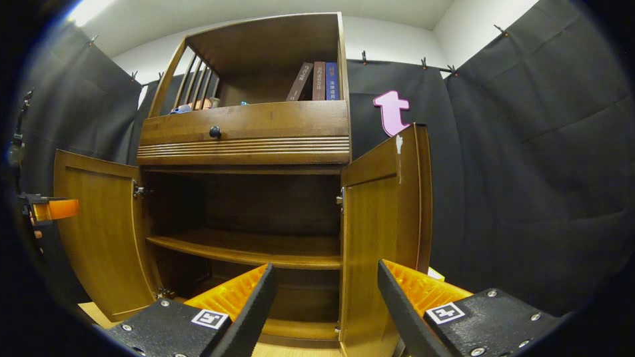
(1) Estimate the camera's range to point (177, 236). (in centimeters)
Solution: 56.1 centimeters
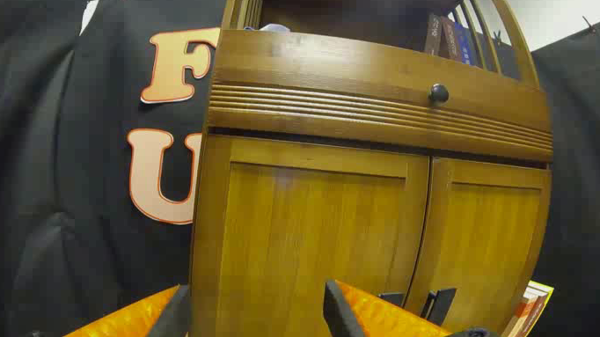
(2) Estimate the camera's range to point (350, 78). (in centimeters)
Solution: 32.7 centimeters
